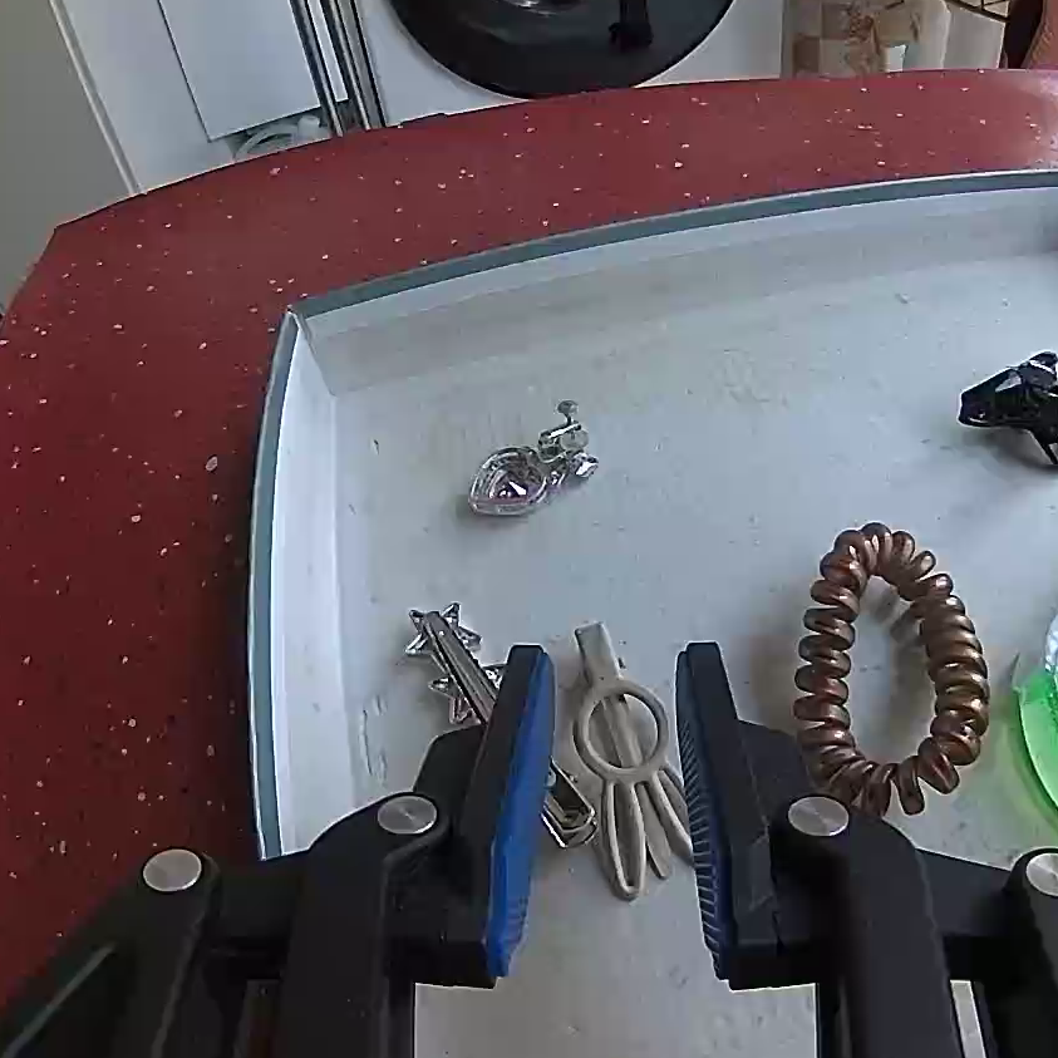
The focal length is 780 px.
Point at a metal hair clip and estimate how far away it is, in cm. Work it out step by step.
Location: (515, 480)
Edge pixels: (479, 512), (586, 430)
Size in the image = √((586 − 479)² + (512 − 430)²) = 135 px
True size ≈ 3.3 cm
Distance = focal length × true size / size in the image = 780 × 3.3 / 135 = 19.1 cm
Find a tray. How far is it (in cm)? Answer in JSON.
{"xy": [766, 367], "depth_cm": 21.1}
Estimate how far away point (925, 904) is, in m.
0.063
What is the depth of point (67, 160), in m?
0.635
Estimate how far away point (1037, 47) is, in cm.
63.3
